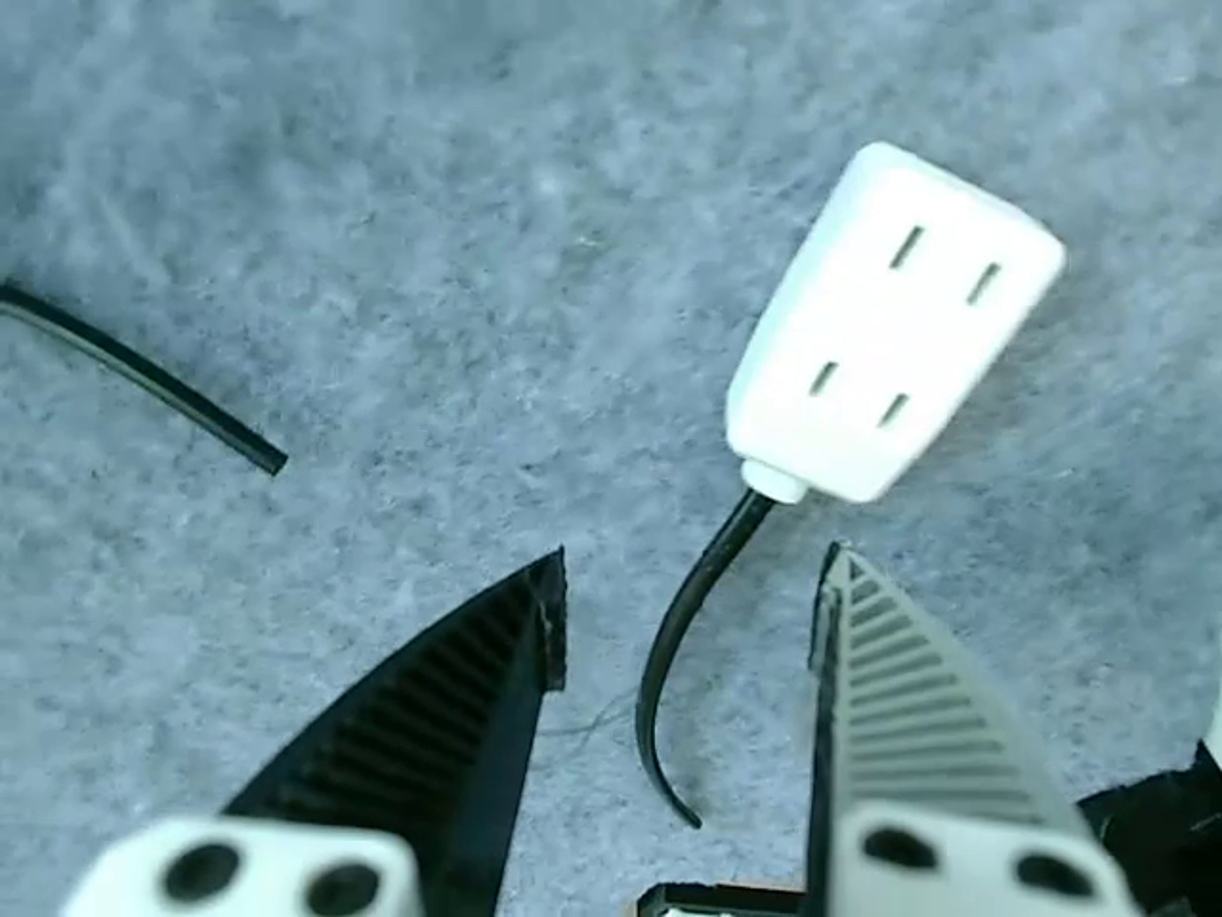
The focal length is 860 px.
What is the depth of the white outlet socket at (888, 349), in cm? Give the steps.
Real size: about 3.3 cm
Edges: (777, 285), (967, 395)
Apparent size = sqrt((967 - 777)^2 + (395 - 285)^2) = 220 px
Distance = focal length * real size / apparent size = 860 * 3.3 / 220 = 12.9 cm
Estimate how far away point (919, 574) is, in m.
0.175
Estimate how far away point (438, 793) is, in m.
0.087
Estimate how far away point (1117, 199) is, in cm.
13.0
